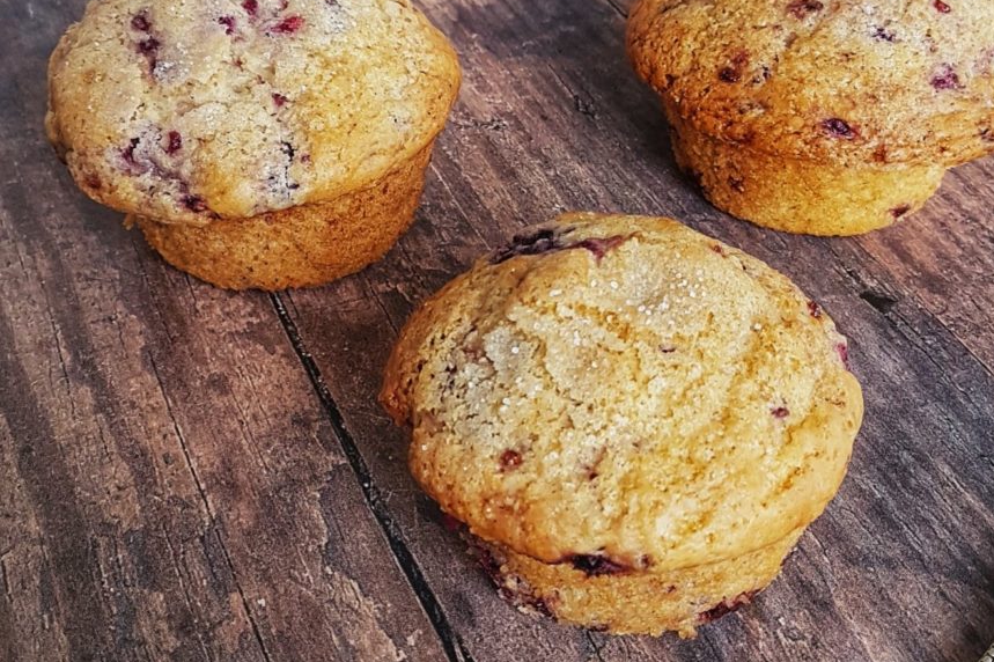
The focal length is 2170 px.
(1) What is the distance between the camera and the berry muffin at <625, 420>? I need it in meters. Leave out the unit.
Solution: 0.334
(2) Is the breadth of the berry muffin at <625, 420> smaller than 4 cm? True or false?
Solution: false
